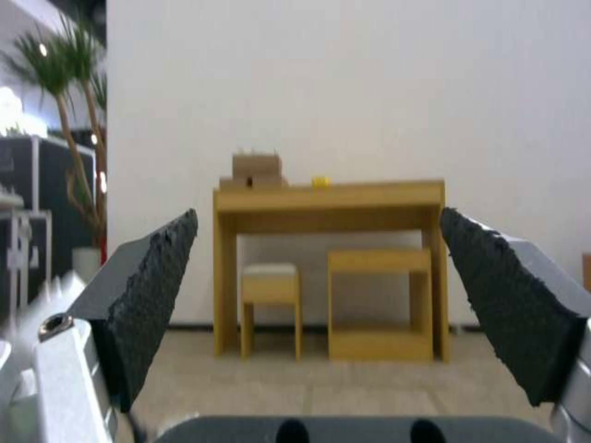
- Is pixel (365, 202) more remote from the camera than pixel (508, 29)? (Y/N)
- N
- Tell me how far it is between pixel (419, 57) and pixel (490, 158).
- 0.74 m
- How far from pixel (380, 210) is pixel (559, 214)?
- 1.28 m
